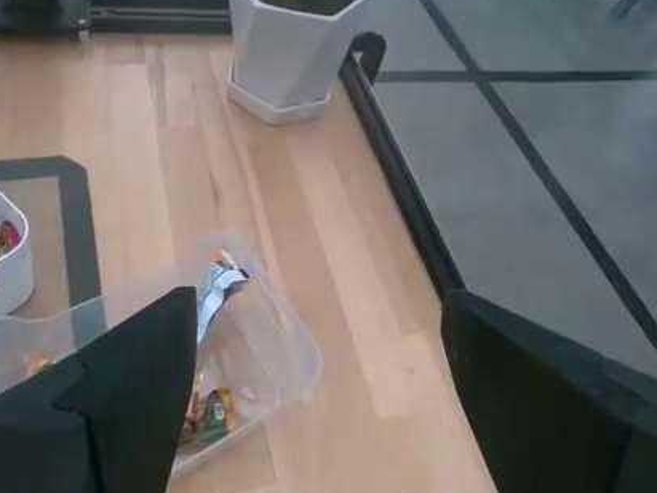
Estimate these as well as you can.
Give me the depth of the spot at (23, 268). Use m. Just the number.
Answer:
0.36
How far would I have to move to get from the white hexagonal pot near (298, 16) to the silver bar near (218, 292) in a straight line? Use m. Just the number.
Answer:
0.27
Checking: how far is the white hexagonal pot near (298, 16) from my camera right now? Use m. Just the number.
Answer:
0.47
Determine whether the silver bar near (218, 292) is positioned at a distance of less than 0.5 metres from the camera. (Y/N)
Answer:
Y.
Which is the more faraway one, the spot at (238, 341) or the spot at (571, 356)?
Answer:
spot at (238, 341)
Ranking the spot at (344, 244) and the spot at (282, 346) by distance from the camera, which comes out farther?
Answer:
spot at (344, 244)
Is the spot at (39, 50) farther from the camera than the spot at (576, 20), or is it the other way around?
Answer:
spot at (576, 20)
